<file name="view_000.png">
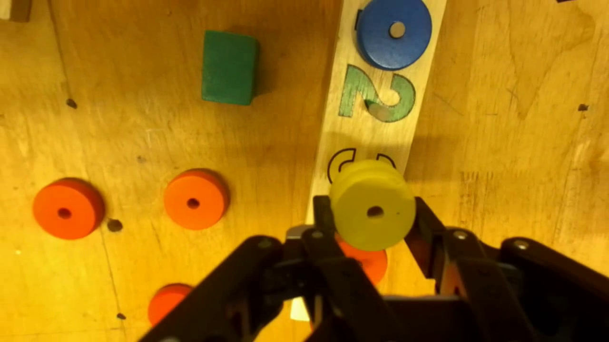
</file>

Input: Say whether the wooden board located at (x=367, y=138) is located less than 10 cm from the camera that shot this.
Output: no
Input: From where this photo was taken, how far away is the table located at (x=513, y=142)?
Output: roughly 21.9 cm
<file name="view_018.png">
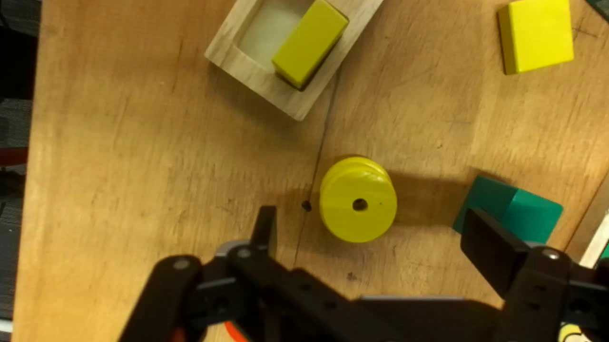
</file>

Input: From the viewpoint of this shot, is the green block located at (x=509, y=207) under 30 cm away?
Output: yes
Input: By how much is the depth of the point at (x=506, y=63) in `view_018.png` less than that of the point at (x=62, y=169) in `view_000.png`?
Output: 3.9 cm
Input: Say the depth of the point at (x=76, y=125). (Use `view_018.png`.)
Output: roughly 17.0 cm
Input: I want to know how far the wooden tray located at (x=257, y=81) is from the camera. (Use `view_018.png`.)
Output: roughly 15.8 cm
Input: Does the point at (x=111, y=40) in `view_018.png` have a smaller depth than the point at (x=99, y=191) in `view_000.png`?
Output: yes
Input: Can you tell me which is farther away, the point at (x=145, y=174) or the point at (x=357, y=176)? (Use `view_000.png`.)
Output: the point at (x=145, y=174)
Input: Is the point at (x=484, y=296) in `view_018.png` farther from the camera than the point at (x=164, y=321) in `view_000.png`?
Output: yes
